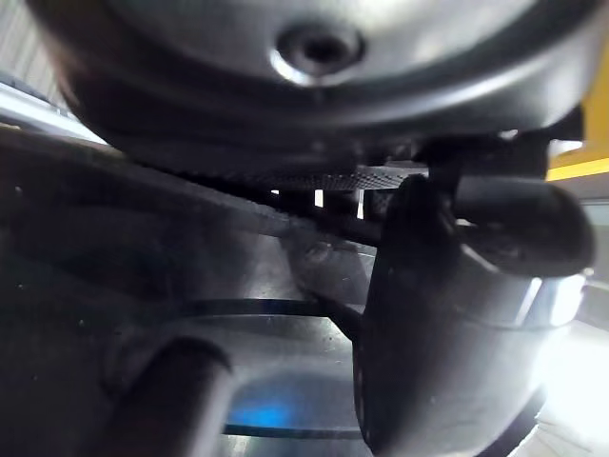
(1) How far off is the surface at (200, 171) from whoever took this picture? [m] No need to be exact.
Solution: 0.06
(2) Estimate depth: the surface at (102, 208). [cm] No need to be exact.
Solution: 8
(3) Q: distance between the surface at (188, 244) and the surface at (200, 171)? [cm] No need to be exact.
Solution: 4
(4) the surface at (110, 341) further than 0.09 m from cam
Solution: yes
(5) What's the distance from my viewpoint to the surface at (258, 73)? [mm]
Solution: 44
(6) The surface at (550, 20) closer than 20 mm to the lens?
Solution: no
